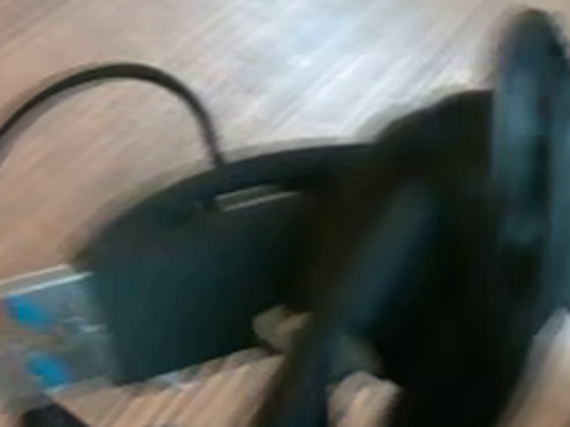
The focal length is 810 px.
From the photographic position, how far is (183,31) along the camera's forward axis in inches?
11.32

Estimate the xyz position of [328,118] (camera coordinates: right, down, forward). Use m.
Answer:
(0.017, -0.036, 0.310)

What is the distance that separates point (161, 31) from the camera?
0.284m

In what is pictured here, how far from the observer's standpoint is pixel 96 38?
0.898 feet

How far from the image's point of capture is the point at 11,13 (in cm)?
26.2

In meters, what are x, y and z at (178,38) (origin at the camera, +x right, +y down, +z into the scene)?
(-0.035, -0.060, 0.286)

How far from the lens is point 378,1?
329 mm

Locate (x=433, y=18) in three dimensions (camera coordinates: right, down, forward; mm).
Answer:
(64, -84, 342)

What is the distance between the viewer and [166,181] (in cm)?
27.9

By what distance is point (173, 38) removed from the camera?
0.286 m

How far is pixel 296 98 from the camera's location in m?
0.305

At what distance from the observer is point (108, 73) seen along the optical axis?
274 mm
